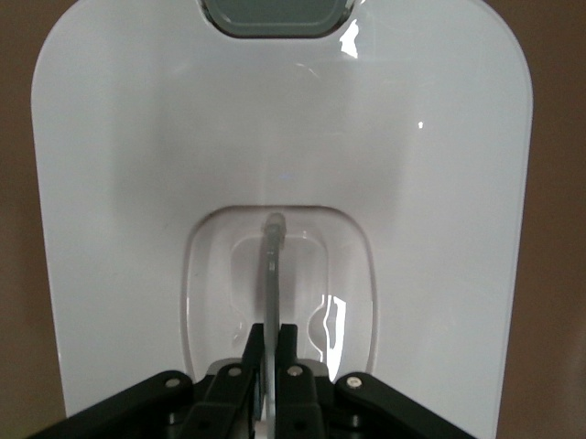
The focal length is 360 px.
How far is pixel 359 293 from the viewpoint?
178 mm

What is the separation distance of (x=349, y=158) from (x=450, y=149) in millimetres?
47

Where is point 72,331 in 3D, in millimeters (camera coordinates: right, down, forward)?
(-112, 54, 176)

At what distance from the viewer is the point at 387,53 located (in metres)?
0.16

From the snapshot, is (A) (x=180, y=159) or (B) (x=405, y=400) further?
(A) (x=180, y=159)

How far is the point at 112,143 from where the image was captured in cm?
16.6

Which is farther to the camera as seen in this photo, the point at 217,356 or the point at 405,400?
the point at 217,356

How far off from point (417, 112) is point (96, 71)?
14.7 centimetres

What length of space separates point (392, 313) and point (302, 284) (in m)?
0.05

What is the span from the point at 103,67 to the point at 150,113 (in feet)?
0.09

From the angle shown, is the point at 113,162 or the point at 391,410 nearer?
the point at 391,410

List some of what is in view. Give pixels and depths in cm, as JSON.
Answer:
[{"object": "grey latch", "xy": [270, 14], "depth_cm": 15.2}, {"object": "handle bar", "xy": [272, 274], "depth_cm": 16.5}]

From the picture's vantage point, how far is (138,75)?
0.16 metres

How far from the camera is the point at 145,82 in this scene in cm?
16.0

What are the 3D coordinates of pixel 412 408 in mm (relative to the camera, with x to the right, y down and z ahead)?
(32, 52, 98)

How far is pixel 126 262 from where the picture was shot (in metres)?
0.18

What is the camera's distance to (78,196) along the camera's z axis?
0.552 ft

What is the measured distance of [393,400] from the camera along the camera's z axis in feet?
0.33
